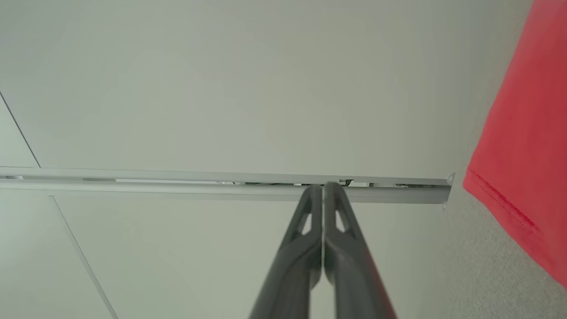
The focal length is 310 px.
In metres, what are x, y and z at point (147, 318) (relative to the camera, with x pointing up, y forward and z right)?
(-0.569, 1.160, -0.485)

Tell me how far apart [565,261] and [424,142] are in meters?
0.58

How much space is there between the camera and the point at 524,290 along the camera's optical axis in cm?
22.1

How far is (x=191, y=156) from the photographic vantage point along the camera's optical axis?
794 mm

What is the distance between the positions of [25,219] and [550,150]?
1.29 meters

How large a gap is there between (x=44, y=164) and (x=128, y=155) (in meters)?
0.26

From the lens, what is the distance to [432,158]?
0.69m

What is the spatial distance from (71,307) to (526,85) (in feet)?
4.97

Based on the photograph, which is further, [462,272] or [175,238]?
[175,238]

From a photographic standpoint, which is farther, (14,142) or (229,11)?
(14,142)

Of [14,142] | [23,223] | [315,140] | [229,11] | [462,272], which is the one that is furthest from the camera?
[23,223]

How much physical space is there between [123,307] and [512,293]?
125.4 centimetres

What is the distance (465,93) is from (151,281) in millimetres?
1061

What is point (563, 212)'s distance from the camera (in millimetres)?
130

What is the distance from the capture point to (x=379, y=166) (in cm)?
71.7

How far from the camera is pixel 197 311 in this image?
1093 millimetres

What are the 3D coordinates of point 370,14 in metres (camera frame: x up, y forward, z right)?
(0.270, 0.565, 0.161)

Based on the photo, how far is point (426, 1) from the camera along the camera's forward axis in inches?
21.11

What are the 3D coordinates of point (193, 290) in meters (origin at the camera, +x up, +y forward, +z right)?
(-0.423, 1.040, -0.291)

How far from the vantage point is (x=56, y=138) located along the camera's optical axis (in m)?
0.84

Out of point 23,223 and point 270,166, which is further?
point 23,223

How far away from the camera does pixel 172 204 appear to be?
0.88 metres

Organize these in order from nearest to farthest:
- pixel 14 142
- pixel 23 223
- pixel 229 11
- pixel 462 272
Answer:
1. pixel 462 272
2. pixel 229 11
3. pixel 14 142
4. pixel 23 223
